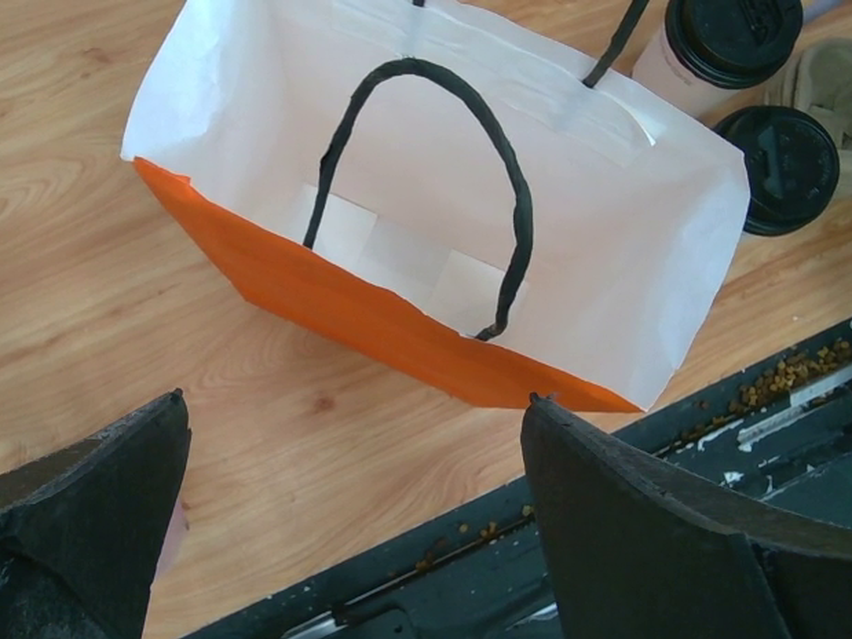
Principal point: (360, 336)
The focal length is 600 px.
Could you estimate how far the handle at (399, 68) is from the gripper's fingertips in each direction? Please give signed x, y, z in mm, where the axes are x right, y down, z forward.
(19, -139, 119)
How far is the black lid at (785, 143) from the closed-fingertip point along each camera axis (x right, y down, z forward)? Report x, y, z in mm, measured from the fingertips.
(281, -144, 238)
